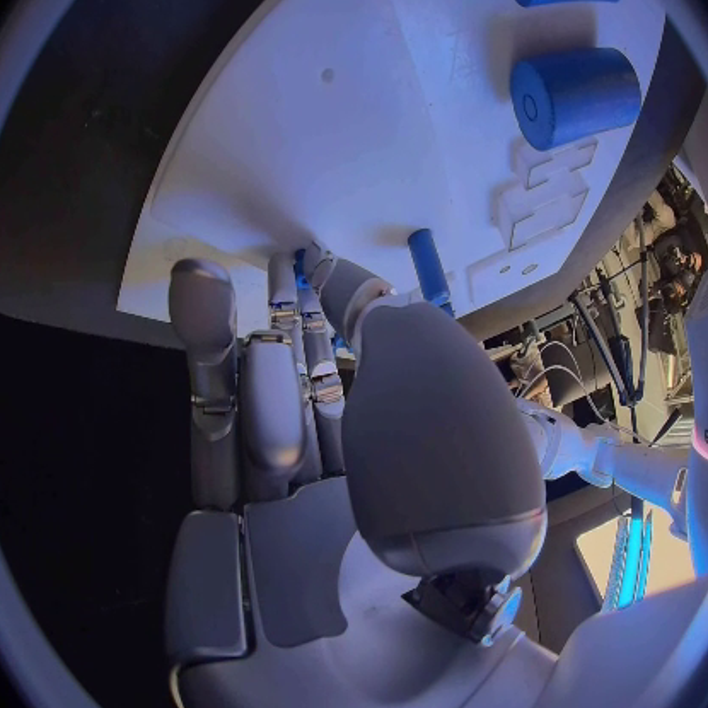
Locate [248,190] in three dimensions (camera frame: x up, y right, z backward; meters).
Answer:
(0.058, -0.048, -0.086)

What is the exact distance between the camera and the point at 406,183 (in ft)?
0.357

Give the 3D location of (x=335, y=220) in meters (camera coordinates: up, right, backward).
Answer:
(0.060, -0.011, -0.120)

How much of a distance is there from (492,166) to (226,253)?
168mm

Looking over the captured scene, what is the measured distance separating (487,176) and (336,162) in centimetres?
9.6

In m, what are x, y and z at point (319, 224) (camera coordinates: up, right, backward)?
(0.057, -0.019, -0.118)

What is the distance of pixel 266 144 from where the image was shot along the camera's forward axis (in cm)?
7.1

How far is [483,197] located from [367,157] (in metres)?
0.092

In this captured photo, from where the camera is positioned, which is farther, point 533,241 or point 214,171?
point 533,241

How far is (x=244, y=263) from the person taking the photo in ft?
0.447

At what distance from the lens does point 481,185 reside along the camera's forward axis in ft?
0.385

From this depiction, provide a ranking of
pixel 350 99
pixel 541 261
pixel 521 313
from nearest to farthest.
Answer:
pixel 350 99 → pixel 541 261 → pixel 521 313

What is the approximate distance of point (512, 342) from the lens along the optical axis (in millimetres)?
1459

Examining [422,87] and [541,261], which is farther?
[541,261]

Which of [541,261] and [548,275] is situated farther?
[548,275]

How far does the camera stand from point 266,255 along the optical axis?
0.125 meters

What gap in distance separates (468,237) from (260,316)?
0.193m

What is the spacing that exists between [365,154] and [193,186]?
3.05 inches

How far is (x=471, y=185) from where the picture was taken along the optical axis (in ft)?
0.385

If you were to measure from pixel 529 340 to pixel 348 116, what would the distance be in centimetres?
156.3

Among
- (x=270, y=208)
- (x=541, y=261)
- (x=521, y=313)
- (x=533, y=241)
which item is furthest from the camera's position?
(x=521, y=313)

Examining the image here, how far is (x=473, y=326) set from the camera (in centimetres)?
43.6

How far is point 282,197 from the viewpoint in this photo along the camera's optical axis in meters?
0.096
